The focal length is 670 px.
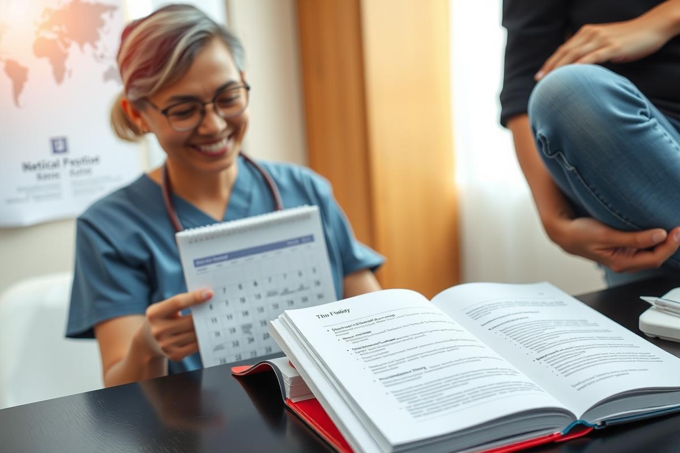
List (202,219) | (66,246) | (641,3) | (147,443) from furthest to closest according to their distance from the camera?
(66,246)
(202,219)
(641,3)
(147,443)

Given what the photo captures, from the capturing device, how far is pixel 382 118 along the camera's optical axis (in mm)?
2141

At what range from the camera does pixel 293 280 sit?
0.92 m

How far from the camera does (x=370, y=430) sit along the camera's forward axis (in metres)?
0.45

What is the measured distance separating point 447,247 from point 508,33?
1.25 meters

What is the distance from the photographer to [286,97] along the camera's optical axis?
244cm

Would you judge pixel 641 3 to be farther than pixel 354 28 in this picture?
No

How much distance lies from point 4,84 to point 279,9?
3.20ft

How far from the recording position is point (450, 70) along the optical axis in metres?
2.20

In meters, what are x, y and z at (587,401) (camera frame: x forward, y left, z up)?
(0.49, -0.18, -0.13)

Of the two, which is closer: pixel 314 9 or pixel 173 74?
pixel 173 74

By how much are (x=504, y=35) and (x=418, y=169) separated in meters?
0.51

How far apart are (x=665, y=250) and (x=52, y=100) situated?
5.54 feet

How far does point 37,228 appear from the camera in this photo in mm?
1919

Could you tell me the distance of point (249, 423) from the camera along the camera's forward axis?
55 cm

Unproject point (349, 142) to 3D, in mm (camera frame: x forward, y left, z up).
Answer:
(2262, -34, 283)

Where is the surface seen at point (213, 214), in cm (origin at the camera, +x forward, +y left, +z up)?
(115, 22, 2)

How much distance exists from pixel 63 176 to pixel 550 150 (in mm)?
1558

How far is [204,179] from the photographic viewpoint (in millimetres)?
1160

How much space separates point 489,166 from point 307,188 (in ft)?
3.17

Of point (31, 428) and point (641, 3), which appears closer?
point (31, 428)

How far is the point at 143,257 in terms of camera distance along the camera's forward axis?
106 centimetres

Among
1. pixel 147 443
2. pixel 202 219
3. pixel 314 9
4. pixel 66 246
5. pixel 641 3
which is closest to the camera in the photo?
pixel 147 443
